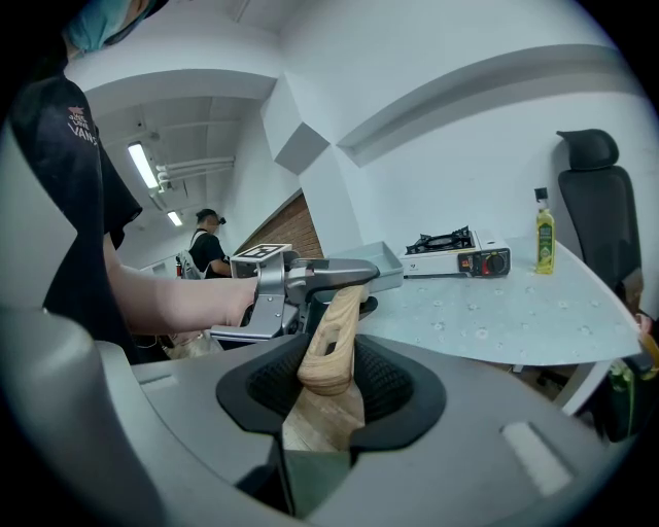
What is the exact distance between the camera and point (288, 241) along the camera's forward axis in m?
1.899

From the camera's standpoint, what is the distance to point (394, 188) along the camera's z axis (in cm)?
78.6

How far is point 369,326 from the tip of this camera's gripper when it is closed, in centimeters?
26.2

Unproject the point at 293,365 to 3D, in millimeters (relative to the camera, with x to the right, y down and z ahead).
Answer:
(-24, 66, 86)

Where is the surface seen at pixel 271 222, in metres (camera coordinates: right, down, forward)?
(-0.849, -0.543, 2.071)

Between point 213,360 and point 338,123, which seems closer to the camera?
point 213,360

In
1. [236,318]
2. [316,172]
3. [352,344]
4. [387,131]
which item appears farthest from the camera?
[316,172]

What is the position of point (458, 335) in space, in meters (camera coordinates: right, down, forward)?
(0.220, 0.128, 0.210)

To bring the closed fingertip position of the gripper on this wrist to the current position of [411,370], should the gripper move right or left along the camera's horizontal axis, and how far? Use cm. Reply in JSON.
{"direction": "right", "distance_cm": 4.3}

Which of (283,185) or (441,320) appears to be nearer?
(441,320)

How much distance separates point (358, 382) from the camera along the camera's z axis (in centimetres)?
9.1

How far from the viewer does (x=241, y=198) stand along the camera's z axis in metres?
2.416

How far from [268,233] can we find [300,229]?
35.32 inches

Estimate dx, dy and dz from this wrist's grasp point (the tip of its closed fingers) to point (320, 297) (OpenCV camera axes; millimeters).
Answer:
(-8, -3, 100)

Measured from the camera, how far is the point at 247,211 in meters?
2.361

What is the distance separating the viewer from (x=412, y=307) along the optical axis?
0.339m

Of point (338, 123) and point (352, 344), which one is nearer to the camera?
point (352, 344)

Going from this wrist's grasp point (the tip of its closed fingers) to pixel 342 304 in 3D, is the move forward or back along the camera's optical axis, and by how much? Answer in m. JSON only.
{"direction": "forward", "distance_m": 0.025}

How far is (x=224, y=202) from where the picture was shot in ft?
11.416

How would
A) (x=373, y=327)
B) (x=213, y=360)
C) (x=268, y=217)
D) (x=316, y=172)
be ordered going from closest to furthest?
(x=213, y=360)
(x=373, y=327)
(x=316, y=172)
(x=268, y=217)

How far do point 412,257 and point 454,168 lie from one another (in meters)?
0.525

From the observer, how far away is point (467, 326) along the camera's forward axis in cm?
21.4

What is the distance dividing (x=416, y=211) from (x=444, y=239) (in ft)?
1.167

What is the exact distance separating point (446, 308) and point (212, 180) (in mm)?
4490

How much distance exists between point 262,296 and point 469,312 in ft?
1.191

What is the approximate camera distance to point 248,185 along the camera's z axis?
2.024 m

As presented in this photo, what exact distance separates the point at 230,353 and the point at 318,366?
0.173 ft
